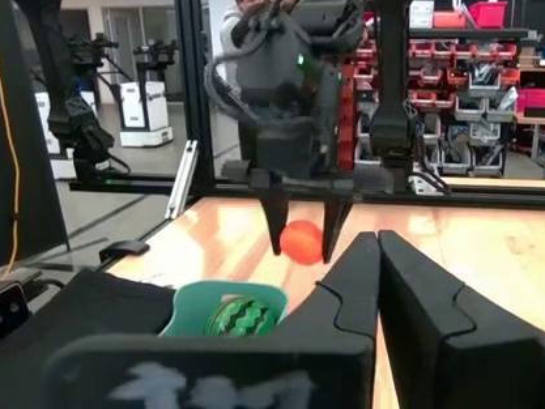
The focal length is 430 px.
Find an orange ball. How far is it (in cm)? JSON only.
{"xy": [301, 238], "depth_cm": 43.0}
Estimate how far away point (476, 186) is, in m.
0.791
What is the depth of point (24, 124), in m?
2.224
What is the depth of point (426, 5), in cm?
213.6
